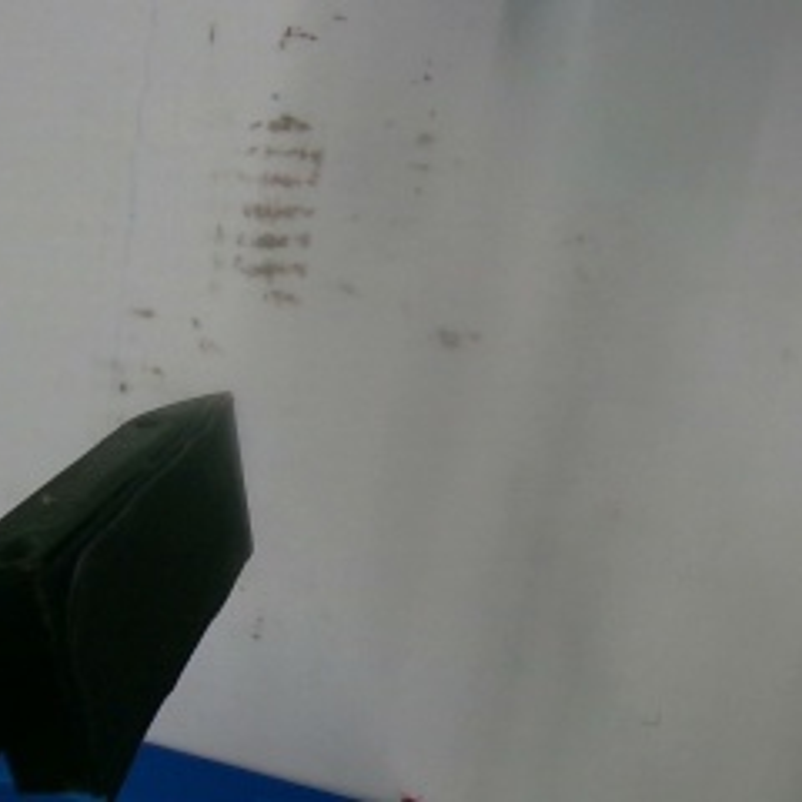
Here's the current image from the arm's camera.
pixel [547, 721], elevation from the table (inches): 0.0
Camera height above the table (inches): 10.7
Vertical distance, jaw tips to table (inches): 6.2
